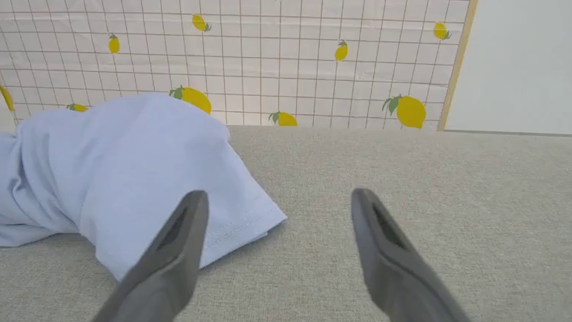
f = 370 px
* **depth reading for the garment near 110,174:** 10.2 in
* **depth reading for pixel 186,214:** 3.7 in
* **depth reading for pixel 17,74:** 39.1 in
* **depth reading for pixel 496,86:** 45.6 in
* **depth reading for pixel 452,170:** 15.6 in
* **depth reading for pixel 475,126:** 47.9 in
